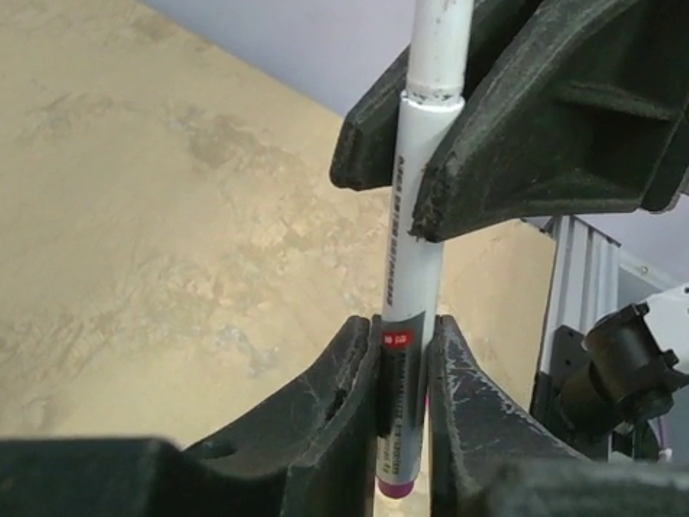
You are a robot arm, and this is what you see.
Measure the gap from the fingertips to the white pen. Answer in mm. Format: JSON
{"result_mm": 68}
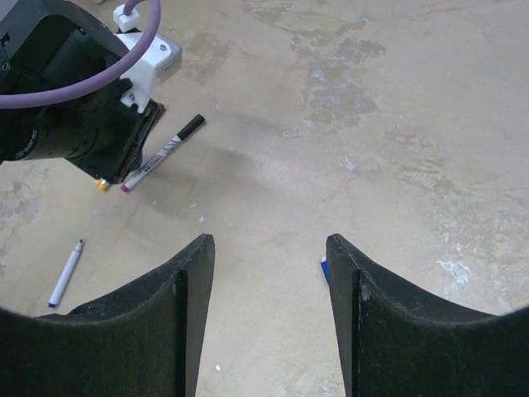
Measure the gap from the fingertips to the white pen near (54, 301). Answer in mm. Format: JSON
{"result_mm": 397}
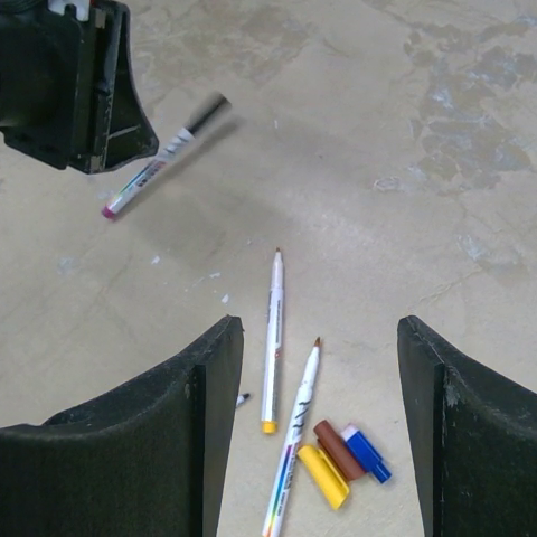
Measure the gap from the fingertips to the yellow pen cap near (320, 464). Answer in mm. Format: JSON
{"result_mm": 185}
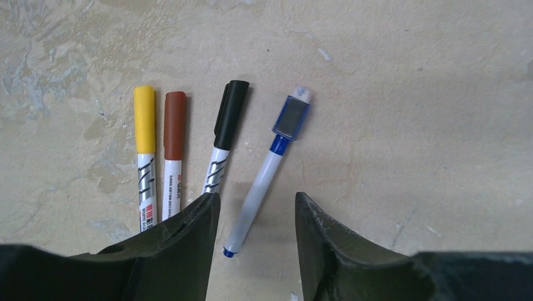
Measure the gap from the fingertips to the black cap near (236, 90). Answer in mm. Format: JSON
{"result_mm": 62}
